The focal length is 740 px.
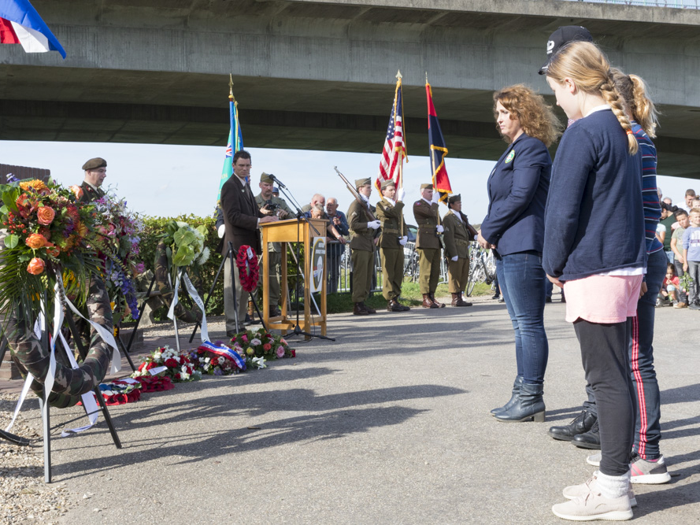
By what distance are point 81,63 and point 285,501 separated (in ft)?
52.7

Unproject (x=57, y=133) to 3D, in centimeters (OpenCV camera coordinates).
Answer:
(-981, -434, 2475)

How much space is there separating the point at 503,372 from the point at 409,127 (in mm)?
19984

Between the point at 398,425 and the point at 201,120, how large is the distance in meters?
20.1

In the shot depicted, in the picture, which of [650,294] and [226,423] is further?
[226,423]

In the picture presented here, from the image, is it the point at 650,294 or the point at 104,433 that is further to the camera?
the point at 104,433

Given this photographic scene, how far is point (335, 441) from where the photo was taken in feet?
15.4

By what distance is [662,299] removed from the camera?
15.2 metres

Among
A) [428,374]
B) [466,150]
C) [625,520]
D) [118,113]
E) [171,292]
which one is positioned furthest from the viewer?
[466,150]

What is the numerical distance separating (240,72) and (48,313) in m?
15.1

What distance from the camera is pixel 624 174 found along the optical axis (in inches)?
130

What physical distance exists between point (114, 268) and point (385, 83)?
13.3m

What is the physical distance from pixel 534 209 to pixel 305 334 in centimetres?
485

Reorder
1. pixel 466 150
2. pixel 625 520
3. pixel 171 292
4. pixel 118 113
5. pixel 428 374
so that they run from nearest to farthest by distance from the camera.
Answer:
pixel 625 520, pixel 428 374, pixel 171 292, pixel 118 113, pixel 466 150

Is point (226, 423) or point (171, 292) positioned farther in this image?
point (171, 292)

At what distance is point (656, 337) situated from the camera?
9.72m

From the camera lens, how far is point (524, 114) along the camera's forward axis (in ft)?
16.4

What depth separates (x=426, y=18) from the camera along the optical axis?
746 inches

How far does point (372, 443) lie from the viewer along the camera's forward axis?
4.62 m

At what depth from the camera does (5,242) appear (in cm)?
398

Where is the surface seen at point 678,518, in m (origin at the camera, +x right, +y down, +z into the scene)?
(1.47, 1.15, 3.32)

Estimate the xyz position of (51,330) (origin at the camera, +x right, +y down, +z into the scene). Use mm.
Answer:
(-1787, 410, 4412)

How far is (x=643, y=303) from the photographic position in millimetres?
3934
